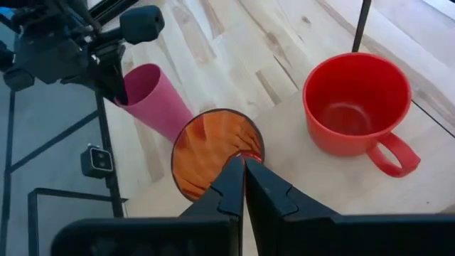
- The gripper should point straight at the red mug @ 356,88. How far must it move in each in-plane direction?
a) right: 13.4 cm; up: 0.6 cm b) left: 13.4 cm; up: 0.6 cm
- a)
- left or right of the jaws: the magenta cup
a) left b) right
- a)
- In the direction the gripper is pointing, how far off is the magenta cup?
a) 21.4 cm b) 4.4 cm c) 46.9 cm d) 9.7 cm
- a)
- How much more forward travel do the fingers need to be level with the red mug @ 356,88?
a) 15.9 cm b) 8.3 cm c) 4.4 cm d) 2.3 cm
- a)
